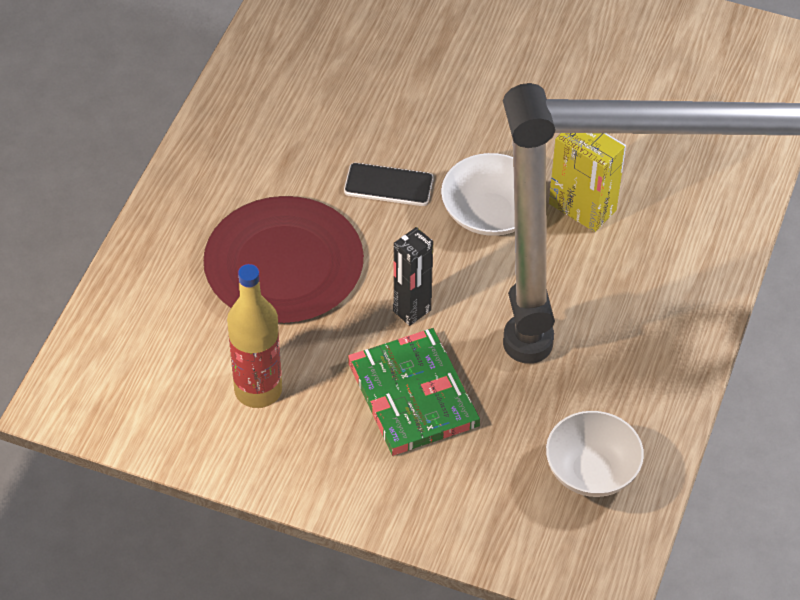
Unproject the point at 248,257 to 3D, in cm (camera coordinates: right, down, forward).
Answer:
(-25.0, -7.0, 345.9)

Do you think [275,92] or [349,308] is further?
[275,92]

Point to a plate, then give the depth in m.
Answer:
[286,255], 3.462 m

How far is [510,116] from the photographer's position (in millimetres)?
2897

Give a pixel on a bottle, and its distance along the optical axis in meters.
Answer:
(254,344), 3.148 meters

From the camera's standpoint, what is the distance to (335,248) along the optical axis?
346.7cm

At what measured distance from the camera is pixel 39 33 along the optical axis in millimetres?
4701

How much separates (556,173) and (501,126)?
0.215 meters

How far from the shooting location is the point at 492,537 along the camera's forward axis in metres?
3.151

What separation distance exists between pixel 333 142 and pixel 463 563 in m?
0.850

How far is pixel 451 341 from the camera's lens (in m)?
3.366

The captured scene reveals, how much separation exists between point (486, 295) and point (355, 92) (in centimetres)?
49.4

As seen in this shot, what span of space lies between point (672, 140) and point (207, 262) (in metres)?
0.834

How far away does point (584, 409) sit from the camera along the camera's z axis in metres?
3.290

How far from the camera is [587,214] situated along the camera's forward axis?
3480 mm

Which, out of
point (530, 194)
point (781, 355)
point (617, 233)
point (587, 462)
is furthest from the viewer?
point (781, 355)

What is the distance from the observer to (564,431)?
10.594 ft

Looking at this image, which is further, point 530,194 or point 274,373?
point 274,373

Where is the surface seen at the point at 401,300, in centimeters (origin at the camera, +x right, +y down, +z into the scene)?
(0.2, 0.1, 335.1)
